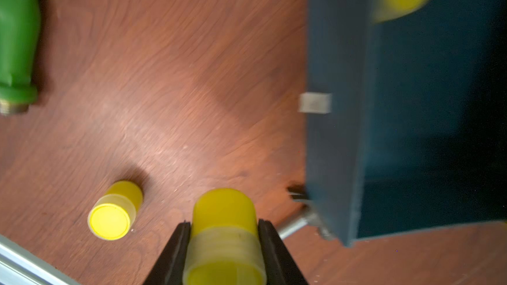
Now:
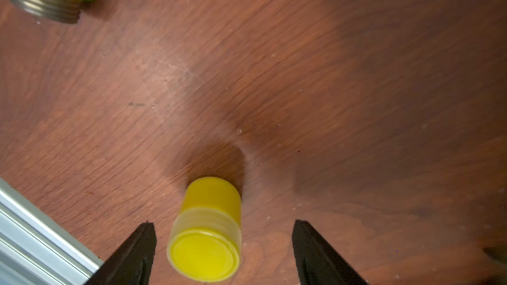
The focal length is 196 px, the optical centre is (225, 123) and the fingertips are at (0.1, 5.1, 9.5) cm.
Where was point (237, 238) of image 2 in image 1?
[131, 210]
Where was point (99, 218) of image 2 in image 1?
[52, 232]
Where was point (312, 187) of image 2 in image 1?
[179, 174]
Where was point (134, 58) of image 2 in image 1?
[62, 122]
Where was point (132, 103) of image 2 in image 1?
[64, 147]
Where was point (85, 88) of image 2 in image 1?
[35, 144]
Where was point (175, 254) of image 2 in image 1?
[92, 221]
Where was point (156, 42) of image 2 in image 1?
[72, 111]
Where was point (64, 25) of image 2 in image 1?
[20, 114]
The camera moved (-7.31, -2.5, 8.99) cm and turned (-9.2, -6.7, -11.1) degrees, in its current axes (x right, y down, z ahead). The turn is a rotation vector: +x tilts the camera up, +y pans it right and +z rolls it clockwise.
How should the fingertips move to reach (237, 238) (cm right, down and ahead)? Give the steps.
In image 1: (131, 210)
Lens distortion: small
With the camera's turn undone = (131, 210) rotated by (9.2, 6.7, 11.1) degrees = (151, 156)
Disparity in x = 151 − 237 = -86 px
Pixels from centre = 151 − 225 = -74 px
Depth = (focal length × move right − pixels from centre × move ahead) ÷ disparity = (196 × (-7.31) − (-74) × 8.99) ÷ (-86) = (-1432.76 − (-665.26)) ÷ (-86) = -767.5 ÷ (-86) = 8.9 cm
Right of the camera ≈ 0.6 cm
Down from the camera ≈ 4.9 cm
Offset = (right, down, depth) − fingertips = (0.6, 4.9, 8.9) − (0.1, 5.1, 9.5) = (0.5, -0.2, -0.6) cm
Between the fingers? yes
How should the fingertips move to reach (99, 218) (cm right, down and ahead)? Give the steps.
In image 1: (52, 232)
Lens distortion: small
With the camera's turn undone = (52, 232) rotated by (9.2, 6.7, 11.1) degrees = (85, 159)
Disparity in y = 159 − 218 = -59 px
Pixels from centre = 159 − 123 = 36 px
Depth = (focal length × move down − pixels from centre × move ahead) ÷ disparity = (196 × (-2.5) − 36 × 8.99) ÷ (-59) = (-490 − 323.64) ÷ (-59) = -813.64 ÷ (-59) = 13.8 cm
Right of the camera ≈ -8.8 cm
Down from the camera ≈ 6.3 cm
Offset = (right, down, depth) − fingertips = (-8.8, 6.3, 13.8) − (0.1, 5.1, 9.5) = (-8.9, 1.2, 4.3) cm
Between the fingers? no
